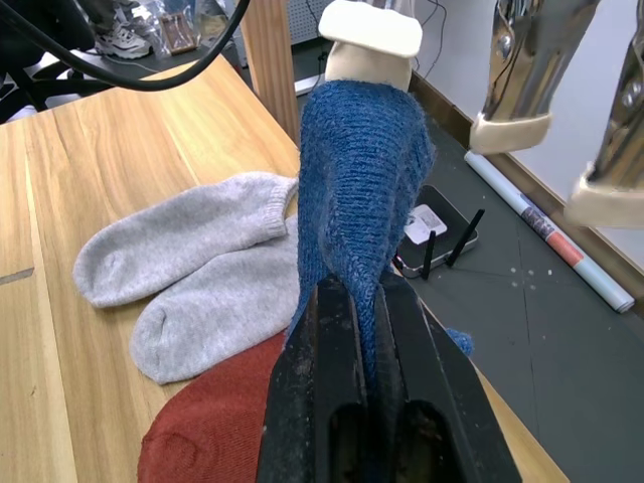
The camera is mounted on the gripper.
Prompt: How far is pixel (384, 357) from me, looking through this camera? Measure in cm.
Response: Approximately 7cm.

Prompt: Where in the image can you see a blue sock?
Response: (358, 171)

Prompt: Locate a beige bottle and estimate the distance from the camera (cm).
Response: Not visible.

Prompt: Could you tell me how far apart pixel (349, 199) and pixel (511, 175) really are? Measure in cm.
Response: Approximately 131cm.

